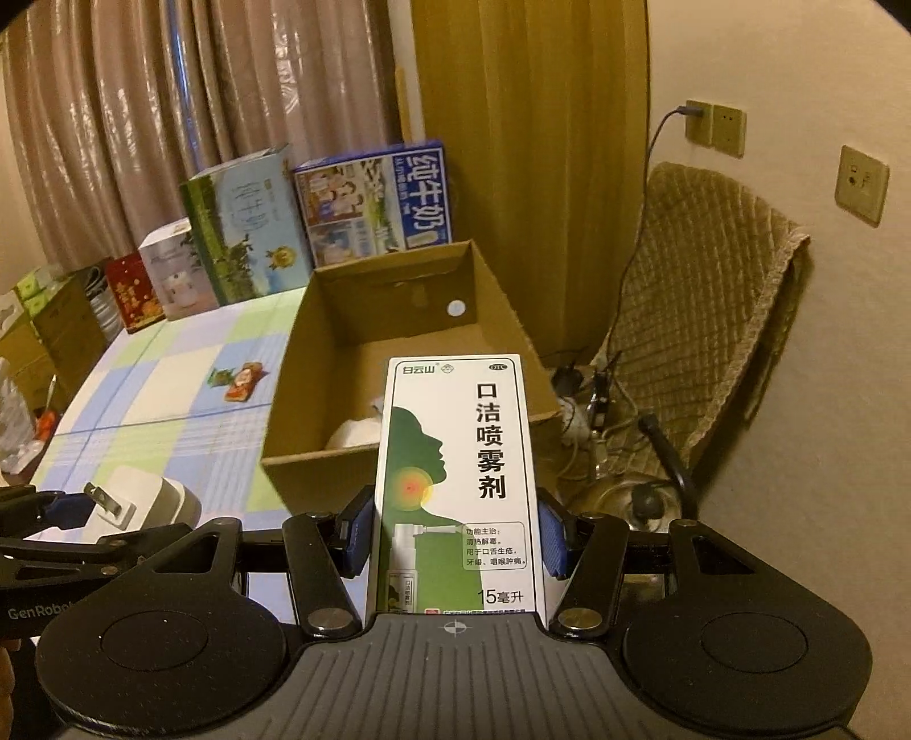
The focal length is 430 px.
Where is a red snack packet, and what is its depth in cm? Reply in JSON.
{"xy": [128, 278], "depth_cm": 65.8}
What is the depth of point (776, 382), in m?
0.576
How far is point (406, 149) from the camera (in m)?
0.646
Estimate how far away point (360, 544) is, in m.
0.104
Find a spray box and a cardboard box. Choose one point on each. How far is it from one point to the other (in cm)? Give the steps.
Spray box: pixel (456, 543), depth ≈ 11.5 cm
Cardboard box: pixel (381, 201), depth ≈ 70.3 cm
Gap across the image ≈ 40.9 cm
Depth gap = 70.3 − 11.5 = 58.8 cm
Straight-line distance = √(gap across the image² + depth gap²) = √(40.9² + 58.8²) = 71.6 cm
